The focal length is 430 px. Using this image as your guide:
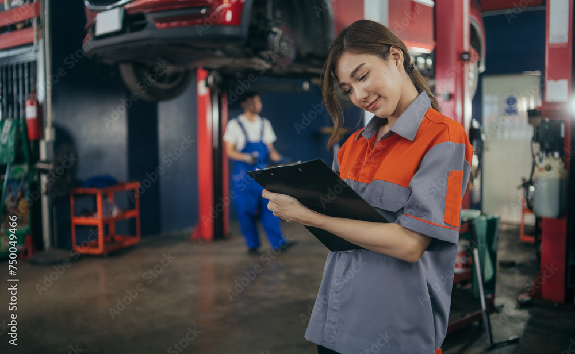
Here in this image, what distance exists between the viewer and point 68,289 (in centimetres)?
329

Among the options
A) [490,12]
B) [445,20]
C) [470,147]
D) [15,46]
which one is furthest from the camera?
[490,12]

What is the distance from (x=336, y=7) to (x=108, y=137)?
9.25ft

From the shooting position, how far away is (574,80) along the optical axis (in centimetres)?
288

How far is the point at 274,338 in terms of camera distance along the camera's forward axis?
241cm

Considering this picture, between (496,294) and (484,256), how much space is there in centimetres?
89

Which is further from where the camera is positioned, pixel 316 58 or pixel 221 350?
pixel 316 58

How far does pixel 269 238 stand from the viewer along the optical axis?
4.36 m

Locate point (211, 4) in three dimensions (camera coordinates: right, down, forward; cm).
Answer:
(-46, -105, 264)

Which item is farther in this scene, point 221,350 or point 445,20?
point 445,20

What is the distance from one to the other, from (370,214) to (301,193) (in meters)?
0.16

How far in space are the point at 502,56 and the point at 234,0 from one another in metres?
4.52

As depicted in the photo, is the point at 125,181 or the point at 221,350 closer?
the point at 221,350

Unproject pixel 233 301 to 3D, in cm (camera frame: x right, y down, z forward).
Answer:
(-37, 86, 299)

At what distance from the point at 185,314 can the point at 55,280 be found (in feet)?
4.58

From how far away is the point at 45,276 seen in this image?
3605mm

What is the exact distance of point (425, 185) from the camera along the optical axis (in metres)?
0.82

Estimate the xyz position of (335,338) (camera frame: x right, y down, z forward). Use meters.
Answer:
(0.11, 0.35, 0.95)

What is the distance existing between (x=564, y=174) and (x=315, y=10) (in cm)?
222

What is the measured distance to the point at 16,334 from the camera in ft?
8.20

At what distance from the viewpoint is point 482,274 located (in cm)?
251

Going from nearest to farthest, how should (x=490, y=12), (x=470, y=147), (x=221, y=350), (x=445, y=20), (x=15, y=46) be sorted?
1. (x=470, y=147)
2. (x=221, y=350)
3. (x=445, y=20)
4. (x=15, y=46)
5. (x=490, y=12)

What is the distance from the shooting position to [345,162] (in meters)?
1.07
